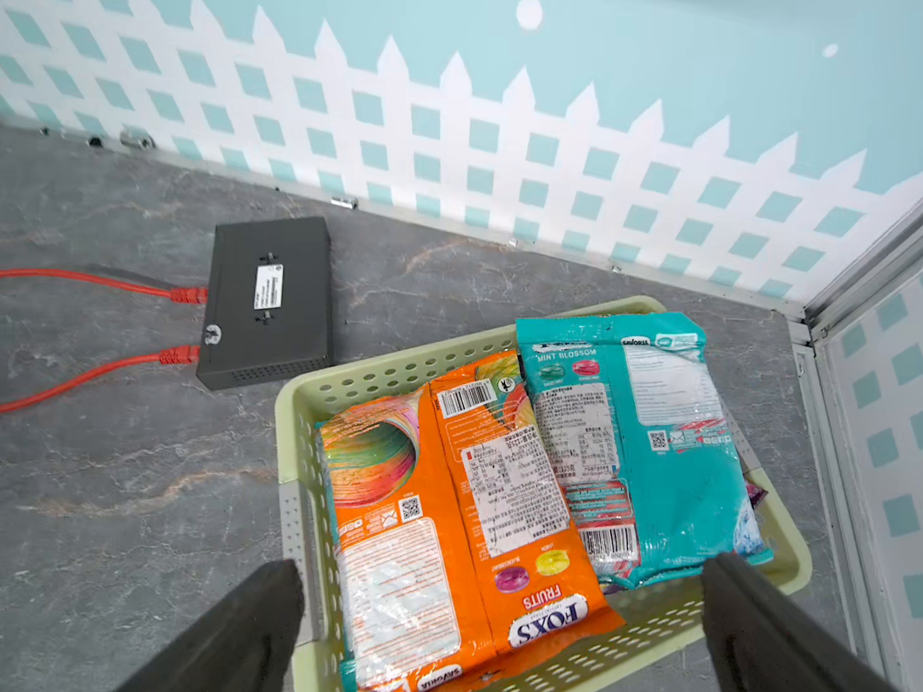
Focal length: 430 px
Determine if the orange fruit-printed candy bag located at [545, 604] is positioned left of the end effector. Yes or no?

no

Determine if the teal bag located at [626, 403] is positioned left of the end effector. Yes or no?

no

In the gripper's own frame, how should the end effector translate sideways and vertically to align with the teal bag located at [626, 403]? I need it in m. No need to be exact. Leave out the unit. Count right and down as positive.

0.08, 0.07

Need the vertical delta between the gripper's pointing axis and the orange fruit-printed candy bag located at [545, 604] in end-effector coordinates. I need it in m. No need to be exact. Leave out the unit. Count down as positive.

0.13

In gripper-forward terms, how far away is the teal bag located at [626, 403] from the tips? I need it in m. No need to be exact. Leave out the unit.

0.18

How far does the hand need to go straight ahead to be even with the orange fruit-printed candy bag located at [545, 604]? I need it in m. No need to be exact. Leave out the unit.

0.08

